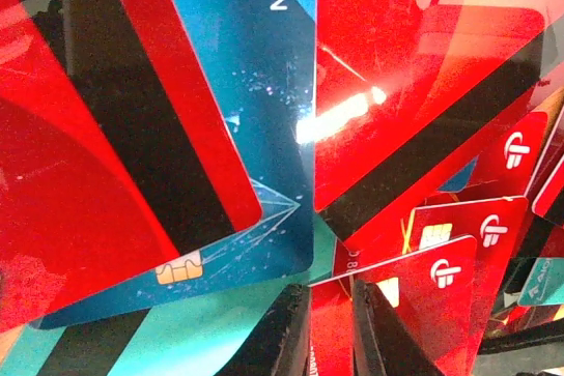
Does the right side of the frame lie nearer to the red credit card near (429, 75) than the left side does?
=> Yes
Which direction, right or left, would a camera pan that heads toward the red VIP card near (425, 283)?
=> Right
